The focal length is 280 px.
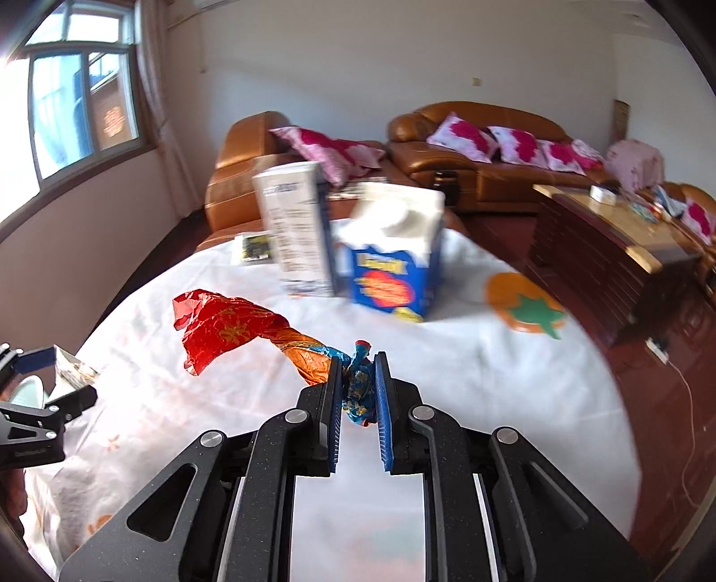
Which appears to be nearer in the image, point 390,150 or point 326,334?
point 326,334

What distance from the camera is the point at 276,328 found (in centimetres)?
15.4

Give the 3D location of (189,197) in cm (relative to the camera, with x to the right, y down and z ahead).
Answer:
(-155.0, -91.0, 215.6)

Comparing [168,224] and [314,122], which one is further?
[314,122]

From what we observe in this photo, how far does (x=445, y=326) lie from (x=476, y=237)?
1.574 m

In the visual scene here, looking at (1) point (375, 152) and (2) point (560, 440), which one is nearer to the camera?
(2) point (560, 440)

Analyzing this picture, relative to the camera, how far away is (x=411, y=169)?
5.286 feet

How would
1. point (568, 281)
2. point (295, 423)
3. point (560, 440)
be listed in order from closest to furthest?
1. point (295, 423)
2. point (560, 440)
3. point (568, 281)

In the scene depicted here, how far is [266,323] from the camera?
15.2cm

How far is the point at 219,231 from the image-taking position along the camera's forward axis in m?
1.041

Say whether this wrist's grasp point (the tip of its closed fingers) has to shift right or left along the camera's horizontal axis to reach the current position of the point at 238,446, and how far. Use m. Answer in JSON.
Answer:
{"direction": "left", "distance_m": 0.035}

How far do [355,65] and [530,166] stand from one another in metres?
1.754

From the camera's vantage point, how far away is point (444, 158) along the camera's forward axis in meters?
1.574

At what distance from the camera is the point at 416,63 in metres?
1.866

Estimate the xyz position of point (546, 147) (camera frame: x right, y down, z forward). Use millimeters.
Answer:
(1764, -1337, 1812)

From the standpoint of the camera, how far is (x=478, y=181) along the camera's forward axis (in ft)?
5.371

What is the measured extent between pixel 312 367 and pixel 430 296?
15.3cm

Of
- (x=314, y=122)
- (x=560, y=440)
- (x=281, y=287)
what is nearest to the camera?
(x=560, y=440)

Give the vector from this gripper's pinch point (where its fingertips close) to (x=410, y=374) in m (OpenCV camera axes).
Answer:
(0.041, 0.025, 0.073)

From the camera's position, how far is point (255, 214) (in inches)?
42.91

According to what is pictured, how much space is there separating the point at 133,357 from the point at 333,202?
103.1cm

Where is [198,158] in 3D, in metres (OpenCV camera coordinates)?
(-1.497, -1.299, 2.120)

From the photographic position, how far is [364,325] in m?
0.250

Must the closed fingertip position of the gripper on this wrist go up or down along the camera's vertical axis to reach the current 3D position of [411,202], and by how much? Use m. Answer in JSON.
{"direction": "up", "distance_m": 0.110}

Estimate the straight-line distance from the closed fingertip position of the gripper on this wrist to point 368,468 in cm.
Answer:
7.5

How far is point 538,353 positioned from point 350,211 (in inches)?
36.79

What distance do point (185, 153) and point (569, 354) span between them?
2.954 metres
